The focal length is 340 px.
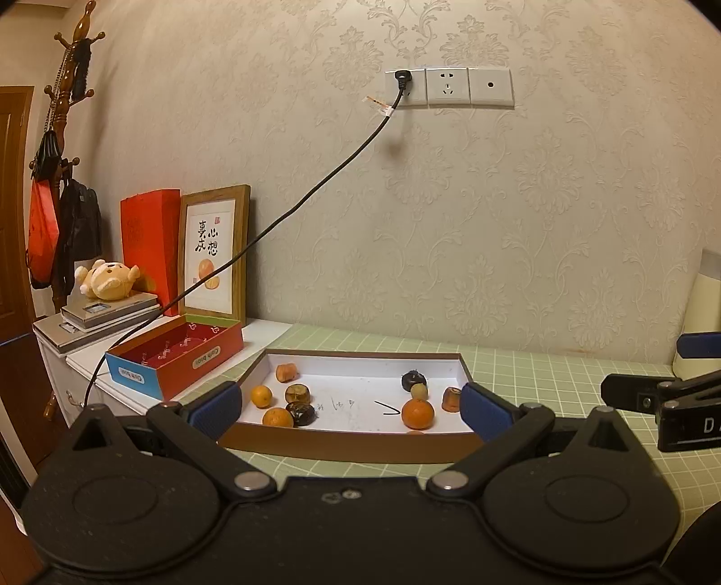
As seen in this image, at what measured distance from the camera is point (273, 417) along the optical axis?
15.49 inches

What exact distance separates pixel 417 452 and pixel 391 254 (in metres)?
0.44

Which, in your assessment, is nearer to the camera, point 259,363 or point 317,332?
point 259,363

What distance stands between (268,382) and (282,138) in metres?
0.55

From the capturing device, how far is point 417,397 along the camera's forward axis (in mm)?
470

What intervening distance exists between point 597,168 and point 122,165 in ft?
4.77

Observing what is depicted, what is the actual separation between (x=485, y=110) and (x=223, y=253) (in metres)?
0.68

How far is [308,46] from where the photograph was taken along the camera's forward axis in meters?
0.62

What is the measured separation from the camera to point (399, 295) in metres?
0.71

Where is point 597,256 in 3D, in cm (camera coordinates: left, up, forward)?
(-47.9, 9.8, 53.5)

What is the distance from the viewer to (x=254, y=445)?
0.36m

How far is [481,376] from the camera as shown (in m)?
0.54

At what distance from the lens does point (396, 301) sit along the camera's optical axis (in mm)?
721

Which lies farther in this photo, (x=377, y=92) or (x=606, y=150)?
(x=377, y=92)

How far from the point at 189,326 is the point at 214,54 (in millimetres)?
779

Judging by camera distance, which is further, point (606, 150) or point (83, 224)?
point (83, 224)

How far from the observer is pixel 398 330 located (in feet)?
2.42

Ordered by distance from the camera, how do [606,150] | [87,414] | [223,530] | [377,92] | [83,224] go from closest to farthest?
[223,530] → [87,414] → [606,150] → [377,92] → [83,224]

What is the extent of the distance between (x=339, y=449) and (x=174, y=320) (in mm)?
515

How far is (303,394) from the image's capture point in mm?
463

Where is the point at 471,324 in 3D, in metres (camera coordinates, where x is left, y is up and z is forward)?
(-0.240, -0.039, 0.673)

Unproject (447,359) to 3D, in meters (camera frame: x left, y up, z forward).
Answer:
(-0.150, -0.088, 0.530)

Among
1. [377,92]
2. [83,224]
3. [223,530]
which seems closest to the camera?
[223,530]
